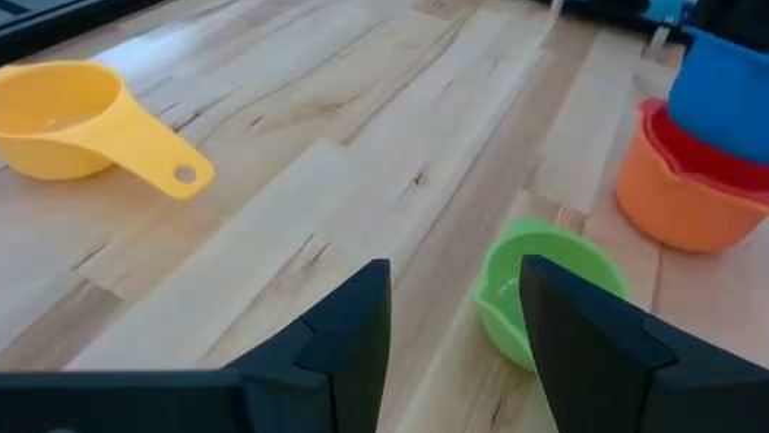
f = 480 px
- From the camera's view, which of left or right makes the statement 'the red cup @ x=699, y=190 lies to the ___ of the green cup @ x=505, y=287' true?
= right
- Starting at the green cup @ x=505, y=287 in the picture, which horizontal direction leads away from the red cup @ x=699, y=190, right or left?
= left
